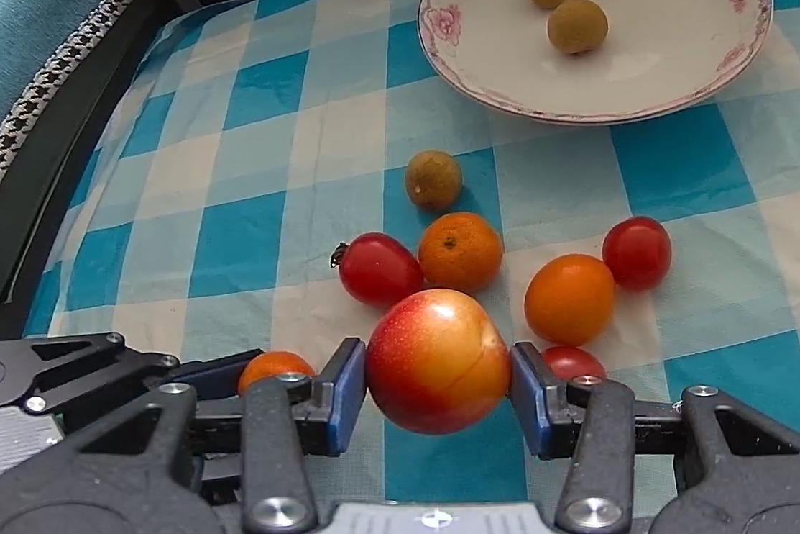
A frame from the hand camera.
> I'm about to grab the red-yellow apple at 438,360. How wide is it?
3.6 centimetres
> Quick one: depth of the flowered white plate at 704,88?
19.3 centimetres
